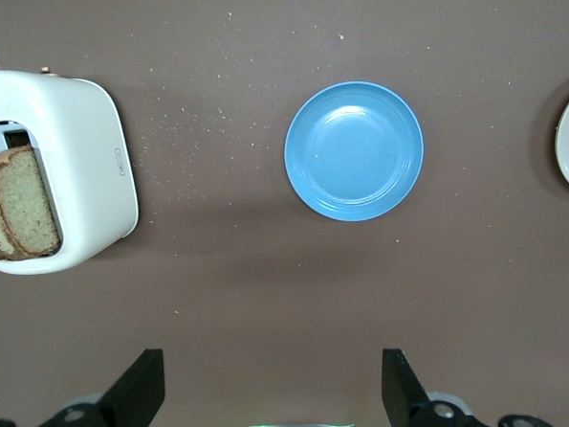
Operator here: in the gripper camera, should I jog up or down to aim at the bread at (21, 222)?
Move the hand up.

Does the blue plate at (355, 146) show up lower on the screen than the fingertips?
No.

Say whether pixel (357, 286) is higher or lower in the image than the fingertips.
Pixel (357, 286) is higher in the image.

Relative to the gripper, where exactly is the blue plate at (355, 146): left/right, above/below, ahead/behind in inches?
4 inches right, 5 inches up and 15 inches forward to reach the blue plate.

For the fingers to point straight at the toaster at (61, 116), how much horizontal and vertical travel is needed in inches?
10 inches left and 6 inches up in the end effector's frame.

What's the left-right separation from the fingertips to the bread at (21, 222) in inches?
It comes to 10 inches left.

